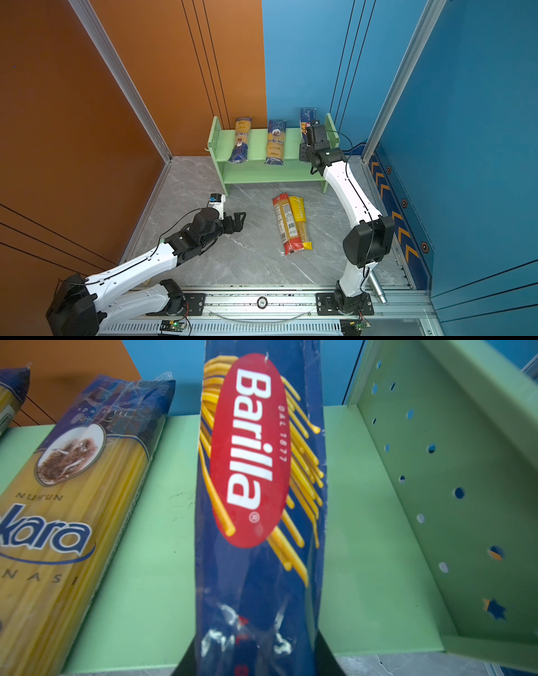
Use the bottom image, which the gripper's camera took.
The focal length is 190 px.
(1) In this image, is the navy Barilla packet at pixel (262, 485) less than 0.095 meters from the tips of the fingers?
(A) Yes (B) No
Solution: A
